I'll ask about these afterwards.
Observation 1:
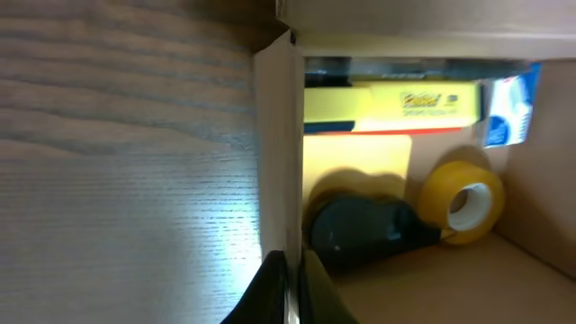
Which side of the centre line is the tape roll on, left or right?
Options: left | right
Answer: right
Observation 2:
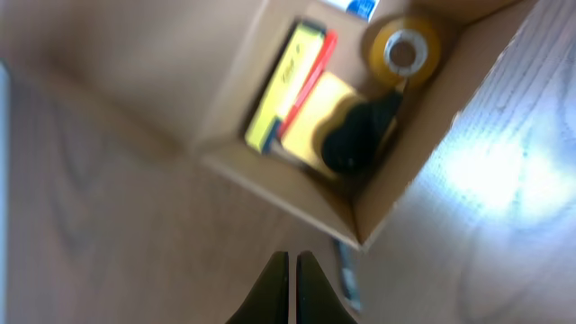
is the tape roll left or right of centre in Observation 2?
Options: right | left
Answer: right
